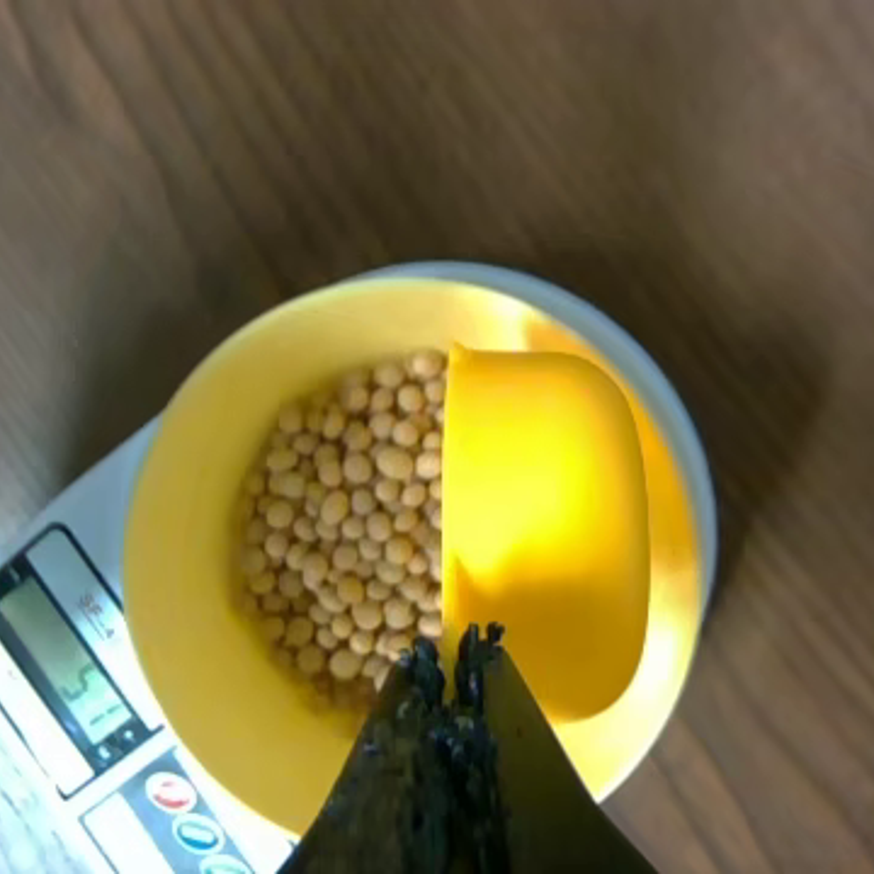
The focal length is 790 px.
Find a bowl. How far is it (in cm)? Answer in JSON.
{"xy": [270, 741], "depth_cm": 17.8}
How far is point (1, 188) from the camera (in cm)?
26.0
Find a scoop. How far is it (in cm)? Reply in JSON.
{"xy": [545, 562], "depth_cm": 10.8}
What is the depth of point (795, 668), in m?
0.233
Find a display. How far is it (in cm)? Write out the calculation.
Location: (81, 683)
Edges: (15, 587), (112, 730)
Apparent size = √((112 − 15)² + (730 − 587)²) = 173 px
Real size ≈ 5.2 cm
Distance = focal length × real size / apparent size = 790 × 5.2 / 173 = 23.7 cm
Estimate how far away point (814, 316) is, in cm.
23.4
